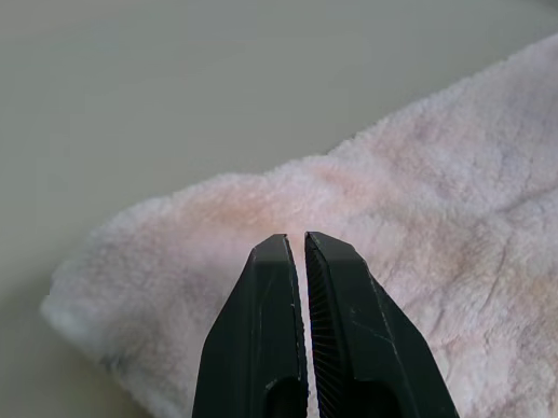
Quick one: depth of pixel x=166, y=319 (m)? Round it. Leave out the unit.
0.12

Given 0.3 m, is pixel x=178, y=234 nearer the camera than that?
Yes.

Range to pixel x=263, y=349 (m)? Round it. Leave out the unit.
0.06

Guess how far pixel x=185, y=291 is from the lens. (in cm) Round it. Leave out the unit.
13

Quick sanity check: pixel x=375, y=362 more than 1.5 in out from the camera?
Yes.

